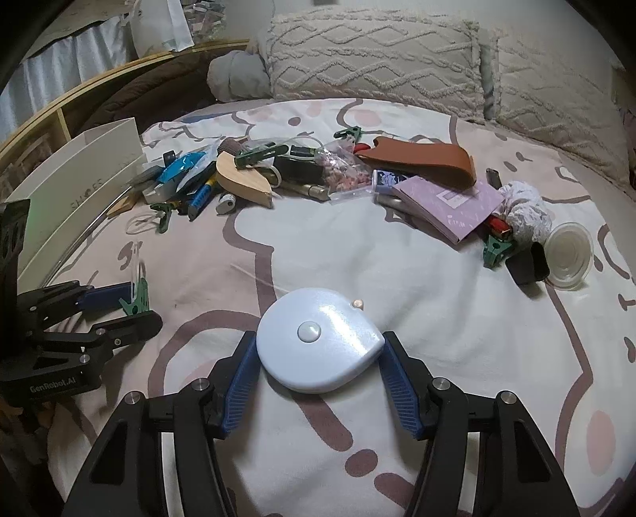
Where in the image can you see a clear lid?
[568,254]

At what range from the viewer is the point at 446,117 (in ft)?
0.992

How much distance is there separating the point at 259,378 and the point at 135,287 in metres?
0.133

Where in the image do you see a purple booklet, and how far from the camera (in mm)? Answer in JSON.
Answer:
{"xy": [449, 203], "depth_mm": 160}

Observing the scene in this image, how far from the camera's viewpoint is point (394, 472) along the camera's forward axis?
7.1 centimetres

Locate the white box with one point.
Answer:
[80,175]

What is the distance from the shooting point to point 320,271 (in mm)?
147

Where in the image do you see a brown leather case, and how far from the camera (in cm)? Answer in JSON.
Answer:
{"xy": [425, 158], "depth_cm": 17.4}

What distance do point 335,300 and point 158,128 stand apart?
690mm

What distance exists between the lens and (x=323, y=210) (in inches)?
7.57

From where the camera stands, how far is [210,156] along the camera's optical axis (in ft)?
0.800

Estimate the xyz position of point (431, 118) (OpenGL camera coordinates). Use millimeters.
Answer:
(178, 250, -307)

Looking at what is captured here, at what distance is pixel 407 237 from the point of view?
16.2cm

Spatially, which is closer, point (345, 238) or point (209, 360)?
point (209, 360)

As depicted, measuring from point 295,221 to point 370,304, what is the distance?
0.093 metres

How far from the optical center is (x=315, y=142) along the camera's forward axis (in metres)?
0.314

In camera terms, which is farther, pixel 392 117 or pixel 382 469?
pixel 392 117

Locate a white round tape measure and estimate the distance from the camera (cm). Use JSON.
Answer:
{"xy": [318, 338], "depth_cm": 10.3}

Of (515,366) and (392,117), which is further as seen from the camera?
(392,117)

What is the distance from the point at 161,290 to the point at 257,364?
100 millimetres

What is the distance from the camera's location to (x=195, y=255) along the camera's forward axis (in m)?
0.169

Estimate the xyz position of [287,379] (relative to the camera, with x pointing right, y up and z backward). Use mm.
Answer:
(-13, -44, -96)
